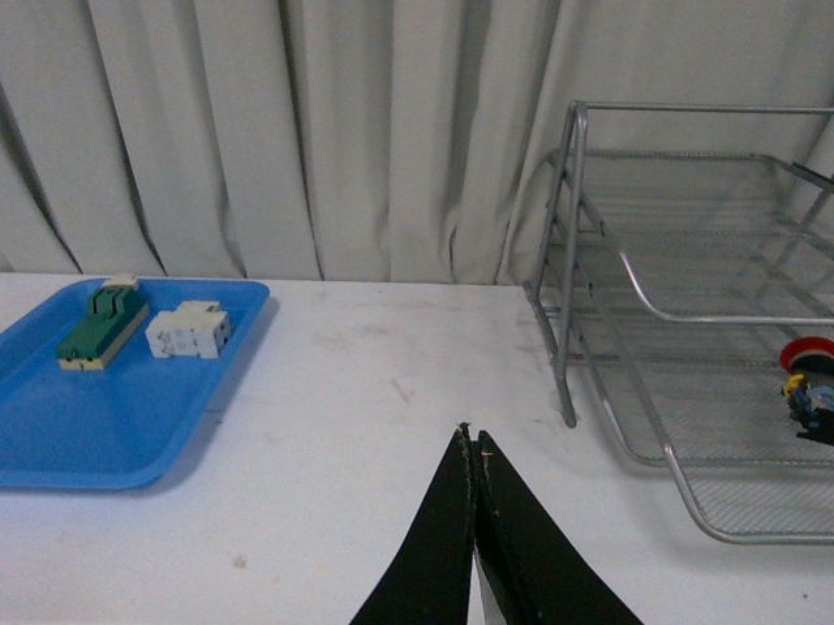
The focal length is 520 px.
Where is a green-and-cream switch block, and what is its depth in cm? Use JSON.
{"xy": [99, 327], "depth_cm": 57.2}
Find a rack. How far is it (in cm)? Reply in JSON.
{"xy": [570, 261], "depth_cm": 49.3}
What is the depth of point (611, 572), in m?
0.37
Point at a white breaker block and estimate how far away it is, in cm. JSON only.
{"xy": [189, 330], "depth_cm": 55.9}
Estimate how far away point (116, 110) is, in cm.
59.5
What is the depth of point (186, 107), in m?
0.59
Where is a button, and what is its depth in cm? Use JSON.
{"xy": [811, 386], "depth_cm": 34.6}
